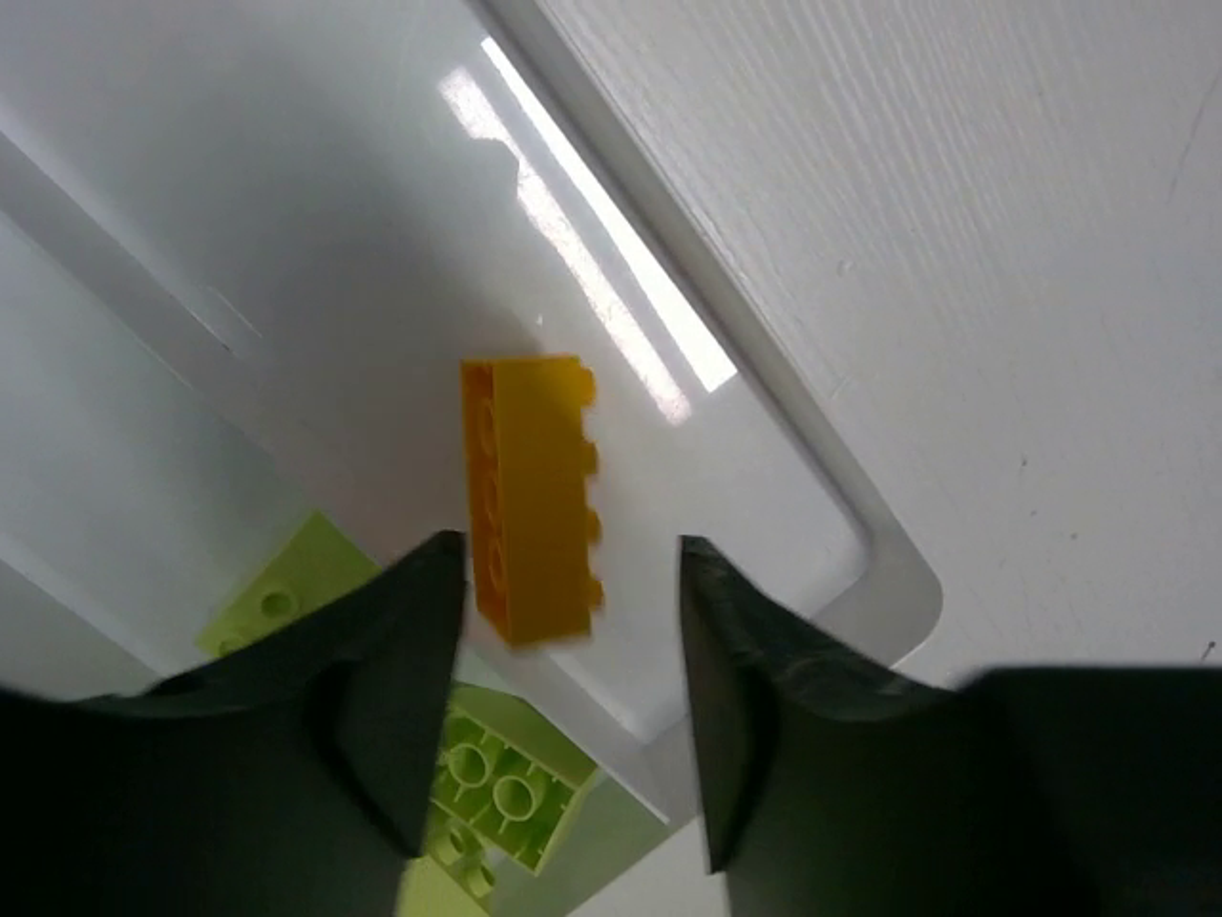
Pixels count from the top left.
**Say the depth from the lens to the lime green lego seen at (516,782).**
Around 0.211 metres.

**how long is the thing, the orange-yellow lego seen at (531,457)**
around 0.060 metres

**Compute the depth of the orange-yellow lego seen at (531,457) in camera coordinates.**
I'd estimate 0.158 metres.

